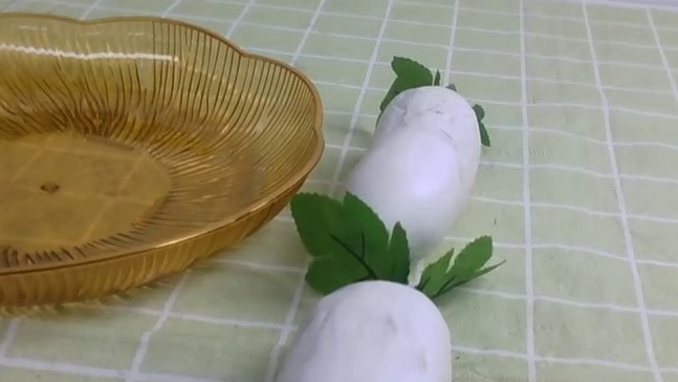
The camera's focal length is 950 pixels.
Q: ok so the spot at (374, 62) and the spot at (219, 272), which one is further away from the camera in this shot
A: The spot at (374, 62)
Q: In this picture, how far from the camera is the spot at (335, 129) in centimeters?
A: 54.8 centimetres
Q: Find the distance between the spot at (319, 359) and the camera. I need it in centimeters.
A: 29.1 centimetres
